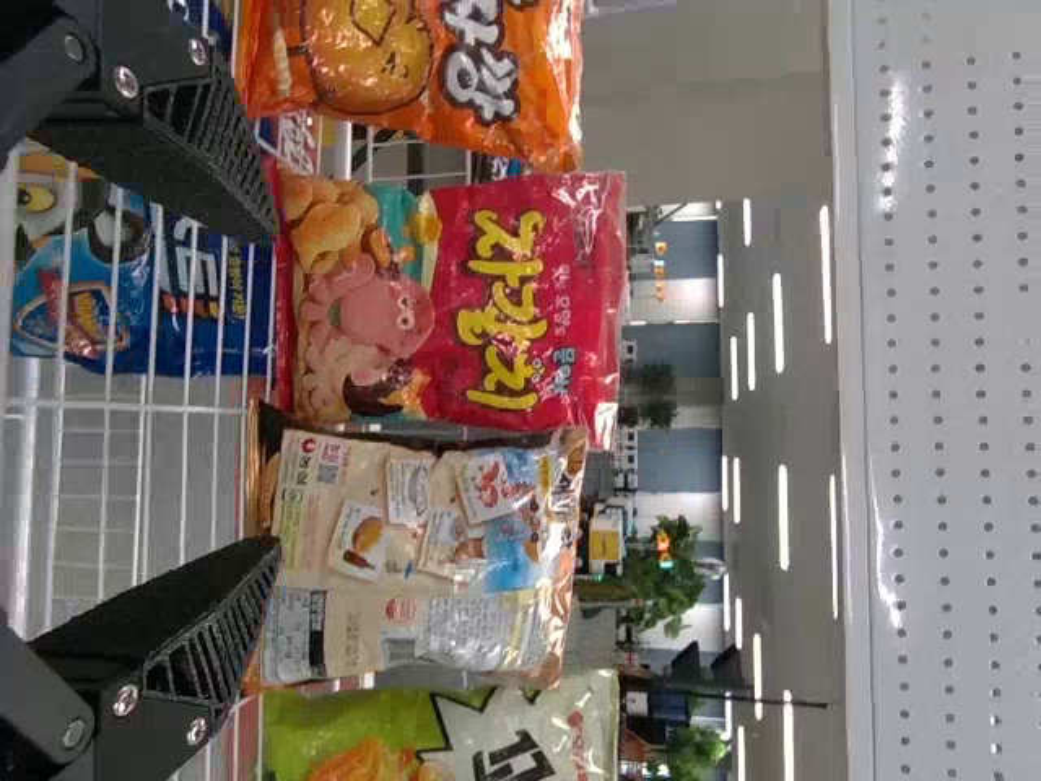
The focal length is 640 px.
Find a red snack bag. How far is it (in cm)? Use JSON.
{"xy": [461, 305], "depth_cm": 38.7}
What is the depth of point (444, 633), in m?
0.366
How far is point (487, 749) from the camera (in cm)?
40.0
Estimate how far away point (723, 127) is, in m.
1.774
